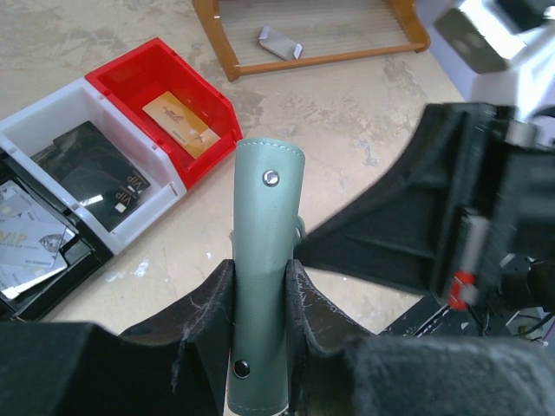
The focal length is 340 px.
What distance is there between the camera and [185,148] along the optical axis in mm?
501

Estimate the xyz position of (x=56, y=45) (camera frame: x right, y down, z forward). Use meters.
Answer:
(-0.335, -0.246, 0.495)

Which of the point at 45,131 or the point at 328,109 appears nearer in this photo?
the point at 45,131

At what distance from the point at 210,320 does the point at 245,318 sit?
45 mm

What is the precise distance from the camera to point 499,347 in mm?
33

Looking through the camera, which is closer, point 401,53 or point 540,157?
point 540,157

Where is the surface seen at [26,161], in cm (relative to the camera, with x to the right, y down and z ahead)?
(-27.4, -5.3, 35.7)

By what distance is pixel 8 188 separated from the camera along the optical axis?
0.403 m

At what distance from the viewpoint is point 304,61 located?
2.063 feet

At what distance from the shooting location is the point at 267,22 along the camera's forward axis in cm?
65.3

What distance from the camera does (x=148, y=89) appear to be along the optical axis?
0.513 metres

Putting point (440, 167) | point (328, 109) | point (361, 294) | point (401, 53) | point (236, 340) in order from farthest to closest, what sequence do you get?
1. point (401, 53)
2. point (328, 109)
3. point (361, 294)
4. point (440, 167)
5. point (236, 340)

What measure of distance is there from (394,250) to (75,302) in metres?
0.382

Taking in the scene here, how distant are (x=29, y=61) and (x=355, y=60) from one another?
57.3cm

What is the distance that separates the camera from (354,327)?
0.269 ft

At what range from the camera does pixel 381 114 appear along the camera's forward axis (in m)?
0.674

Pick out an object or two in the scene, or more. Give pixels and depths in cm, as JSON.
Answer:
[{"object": "grey-green card holder", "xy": [268, 235], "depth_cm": 12.8}, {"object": "orange card", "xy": [178, 120], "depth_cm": 51.2}, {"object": "black bin", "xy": [70, 269], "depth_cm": 36.7}, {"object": "black card", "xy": [95, 169], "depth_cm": 43.5}, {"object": "red bin", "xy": [130, 76], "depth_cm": 46.4}, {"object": "white bin", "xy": [39, 130], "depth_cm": 39.9}]
